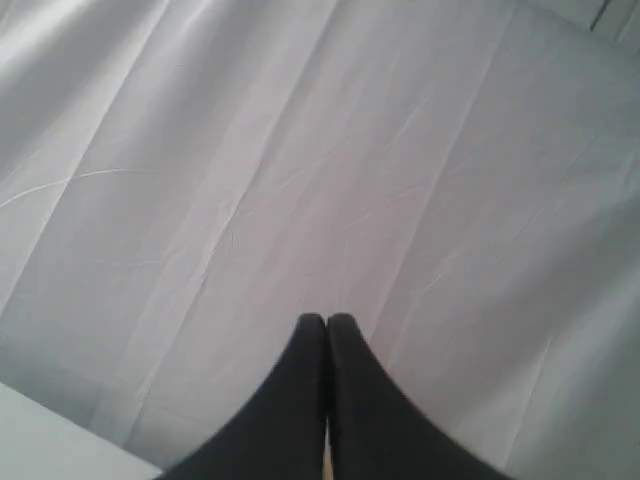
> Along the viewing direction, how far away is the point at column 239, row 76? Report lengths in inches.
I'd say 31.6 inches.
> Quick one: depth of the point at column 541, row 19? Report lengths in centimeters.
The point at column 541, row 19 sits about 81.4 centimeters away.
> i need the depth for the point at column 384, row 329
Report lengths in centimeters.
77.4 centimeters from the camera.
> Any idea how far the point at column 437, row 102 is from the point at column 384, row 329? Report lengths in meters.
Approximately 0.376 meters.
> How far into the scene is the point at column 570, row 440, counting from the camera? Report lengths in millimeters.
Maybe 764 millimeters.
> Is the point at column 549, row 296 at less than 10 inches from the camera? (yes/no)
no
